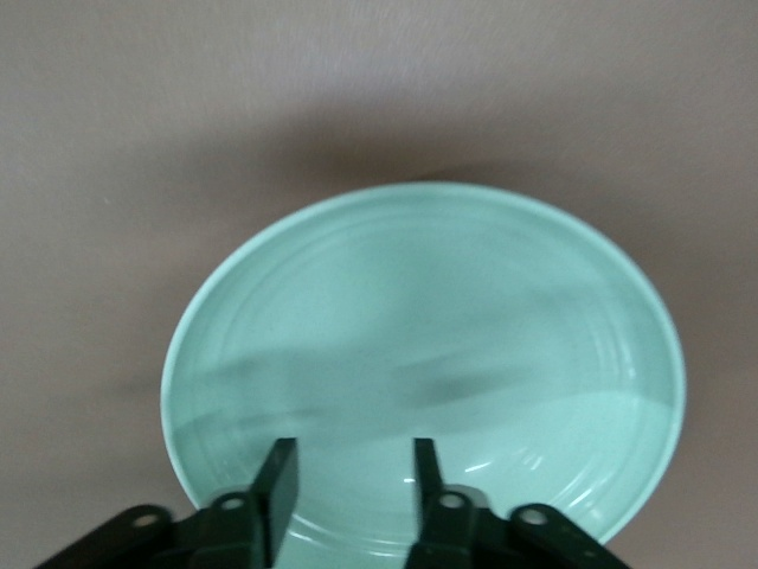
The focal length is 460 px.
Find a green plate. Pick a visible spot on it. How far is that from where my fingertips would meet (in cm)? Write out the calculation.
Where the fingertips would meet: at (353, 463), depth ≈ 16.4 cm
Green plate: at (426, 308), depth ≈ 17.6 cm
Forward = object depth - fingertip depth = 17.6 - 16.4 = 1.2 cm
Right of the fingertips ≈ 2.7 cm
Down from the fingertips ≈ -5.5 cm
Straight-line distance = √(forward² + right² + down²) = √(1.2² + 2.7² + (-5.5)²) = 6.2 cm
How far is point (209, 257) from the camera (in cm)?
17.1
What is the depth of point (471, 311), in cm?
17.6
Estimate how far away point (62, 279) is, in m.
0.174
